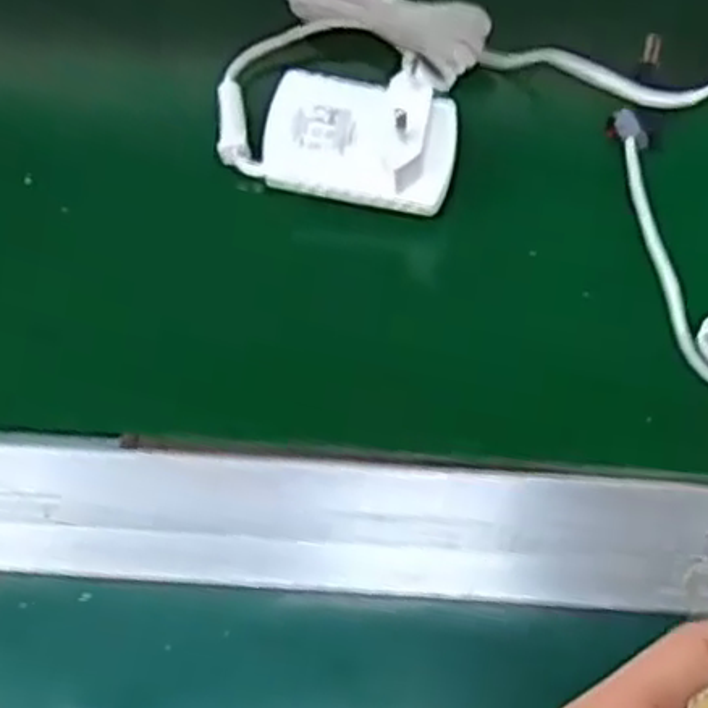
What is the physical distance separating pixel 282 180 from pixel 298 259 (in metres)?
0.042

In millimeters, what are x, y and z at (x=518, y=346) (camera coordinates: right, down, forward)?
(65, -3, 400)

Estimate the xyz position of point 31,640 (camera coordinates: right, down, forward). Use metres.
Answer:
(-0.094, 0.086, 0.320)

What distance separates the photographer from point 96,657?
0.315 meters

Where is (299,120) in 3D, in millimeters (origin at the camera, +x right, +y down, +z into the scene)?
(-15, -76, 355)

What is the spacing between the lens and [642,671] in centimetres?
24.4

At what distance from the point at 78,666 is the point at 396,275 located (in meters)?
0.176

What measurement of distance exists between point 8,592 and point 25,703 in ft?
0.112

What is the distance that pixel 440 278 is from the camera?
396 millimetres

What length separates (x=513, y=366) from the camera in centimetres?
40.2

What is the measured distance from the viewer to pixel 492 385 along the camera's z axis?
40.4cm

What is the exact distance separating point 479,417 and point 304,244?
0.310ft

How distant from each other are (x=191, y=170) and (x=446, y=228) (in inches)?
3.61

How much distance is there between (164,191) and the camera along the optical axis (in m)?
0.382

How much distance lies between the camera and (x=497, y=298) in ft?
1.301

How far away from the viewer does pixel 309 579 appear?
0.314 meters

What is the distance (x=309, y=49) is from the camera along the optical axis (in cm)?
39.2
